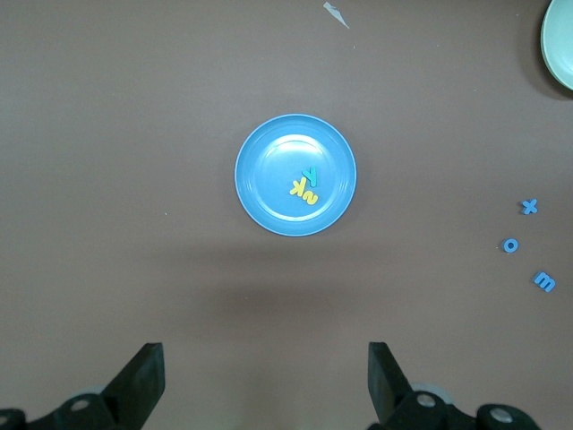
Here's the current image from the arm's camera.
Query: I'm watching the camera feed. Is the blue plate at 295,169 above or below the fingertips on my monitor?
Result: above
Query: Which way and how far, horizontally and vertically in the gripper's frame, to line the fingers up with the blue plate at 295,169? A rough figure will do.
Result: 0.02 meters right; 0.11 meters up
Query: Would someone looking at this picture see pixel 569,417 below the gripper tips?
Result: yes
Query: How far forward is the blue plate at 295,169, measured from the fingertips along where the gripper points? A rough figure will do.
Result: 0.43 meters
